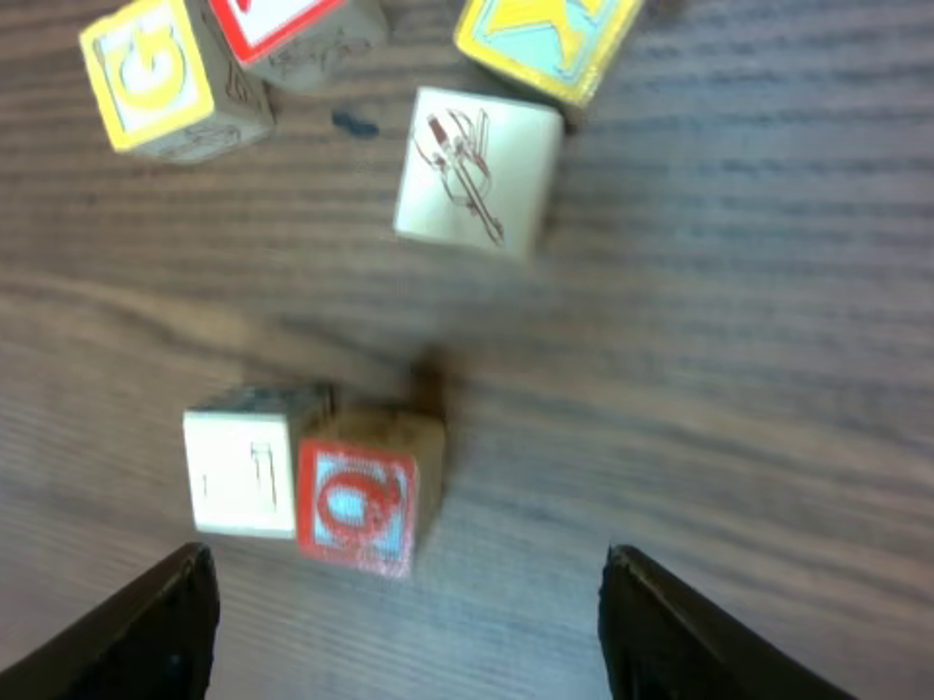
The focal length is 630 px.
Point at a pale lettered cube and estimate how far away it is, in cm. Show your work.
Position in the image: (485, 139)
Endpoints: (464, 246), (492, 97)
Apparent size = √((492 − 464)² + (246 − 97)²) = 152 px
Physical size ≈ 3.0 cm
Depth = focal length × physical size / apparent size = 630 × 3.0 / 152 = 12.4 cm
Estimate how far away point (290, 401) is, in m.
0.169
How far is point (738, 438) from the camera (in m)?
0.152
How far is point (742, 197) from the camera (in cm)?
14.3
